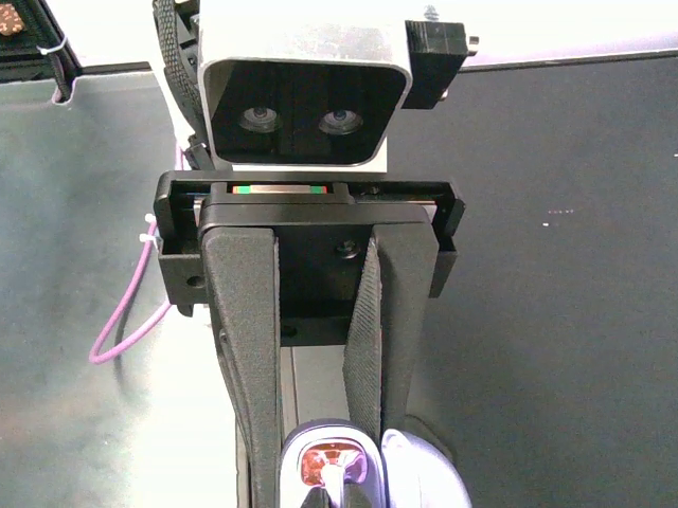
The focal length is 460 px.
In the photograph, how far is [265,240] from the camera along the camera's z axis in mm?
129

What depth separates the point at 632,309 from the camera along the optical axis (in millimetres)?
493

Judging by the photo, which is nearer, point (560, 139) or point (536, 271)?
point (536, 271)

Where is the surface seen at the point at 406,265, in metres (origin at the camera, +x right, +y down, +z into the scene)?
(0.020, 0.003, 0.135)

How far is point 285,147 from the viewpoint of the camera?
0.12 meters

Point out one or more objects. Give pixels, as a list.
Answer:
- purple cable (134,338)

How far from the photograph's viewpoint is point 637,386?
1.479ft

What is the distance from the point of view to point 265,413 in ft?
0.40

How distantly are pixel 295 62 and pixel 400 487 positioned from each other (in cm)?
9.7

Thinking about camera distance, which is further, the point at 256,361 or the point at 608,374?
the point at 608,374

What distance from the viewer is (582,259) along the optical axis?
0.52m

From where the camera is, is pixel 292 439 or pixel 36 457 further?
pixel 36 457

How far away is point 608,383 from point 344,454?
43.3 centimetres

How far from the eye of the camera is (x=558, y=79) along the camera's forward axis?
67.9cm

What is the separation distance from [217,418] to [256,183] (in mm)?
343

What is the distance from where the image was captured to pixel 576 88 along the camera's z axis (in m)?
0.67

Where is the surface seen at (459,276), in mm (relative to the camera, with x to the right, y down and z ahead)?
(132, 25, 508)

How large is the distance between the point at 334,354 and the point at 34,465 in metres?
0.29
